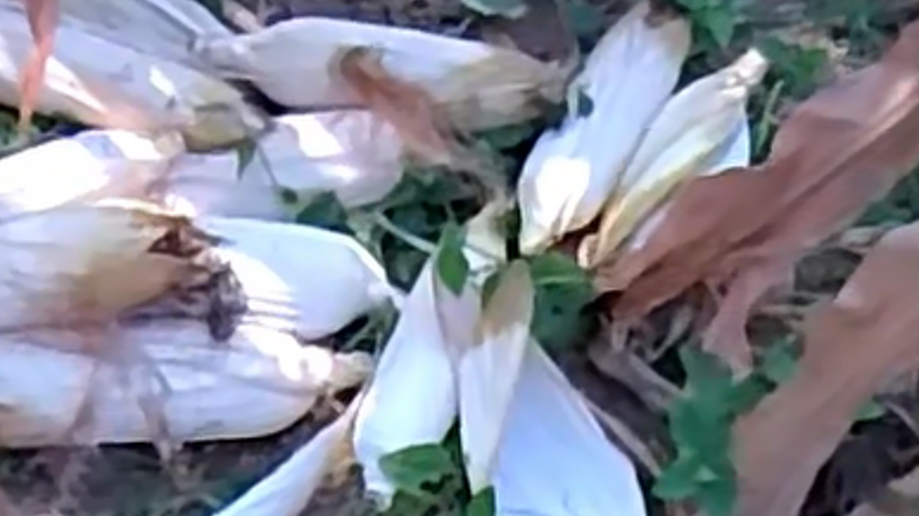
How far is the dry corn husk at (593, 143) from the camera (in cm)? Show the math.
Endpoints: (668, 15), (522, 253)
Physical span: about 17.7 cm
Span in pixels = sqrt((668 - 522)^2 + (253 - 15)^2) = 279 px
Focal length: about 1480 px
Depth = focal length * physical span / span in pixels = 1480 * 17.7 / 279 = 93.9 cm
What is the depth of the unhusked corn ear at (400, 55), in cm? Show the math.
Endpoints: (207, 48), (564, 90)
Physical span: about 22.9 cm
Span in pixels = sqrt((564 - 207)^2 + (90 - 48)^2) = 359 px
Depth = focal length * physical span / span in pixels = 1480 * 22.9 / 359 = 94.4 cm
